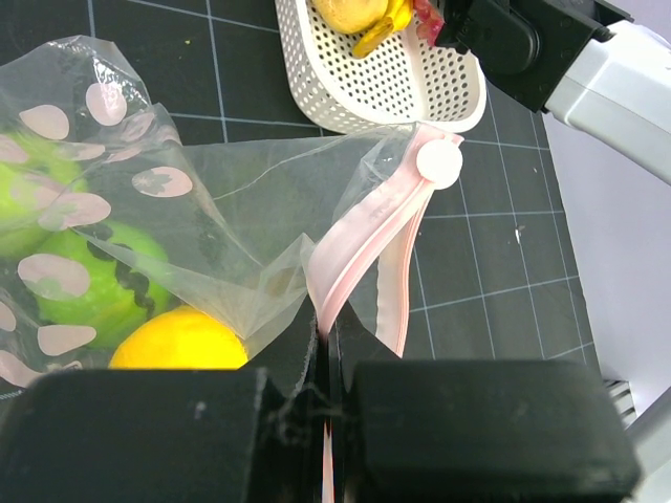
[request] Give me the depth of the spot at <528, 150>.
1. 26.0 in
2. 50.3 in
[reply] 1
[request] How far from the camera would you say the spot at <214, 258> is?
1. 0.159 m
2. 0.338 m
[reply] 2
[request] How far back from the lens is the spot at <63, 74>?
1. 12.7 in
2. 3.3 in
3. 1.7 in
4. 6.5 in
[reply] 1
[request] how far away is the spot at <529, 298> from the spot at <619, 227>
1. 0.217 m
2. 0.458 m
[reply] 1
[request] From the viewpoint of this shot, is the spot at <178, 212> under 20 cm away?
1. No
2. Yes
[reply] 1
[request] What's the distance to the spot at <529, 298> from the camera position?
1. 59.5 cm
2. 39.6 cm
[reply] 1
